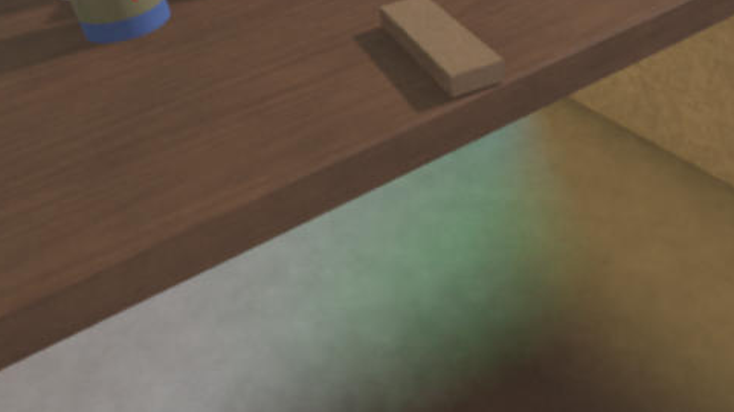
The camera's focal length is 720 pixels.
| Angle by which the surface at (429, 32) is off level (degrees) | 0 |
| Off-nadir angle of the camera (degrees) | 51 |
